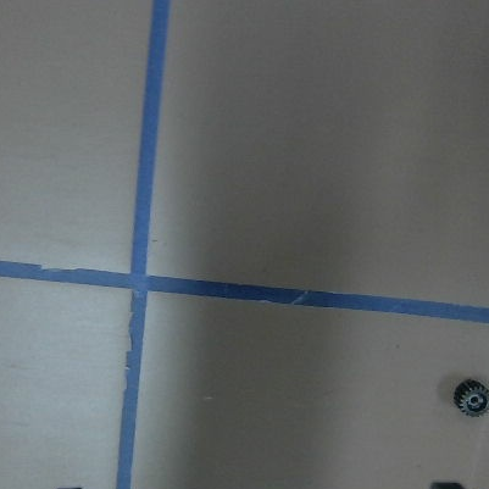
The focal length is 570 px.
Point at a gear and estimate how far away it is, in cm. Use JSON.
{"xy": [472, 398], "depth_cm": 36.9}
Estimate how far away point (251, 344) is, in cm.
36.8
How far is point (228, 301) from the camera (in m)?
0.36
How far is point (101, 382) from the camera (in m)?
0.38
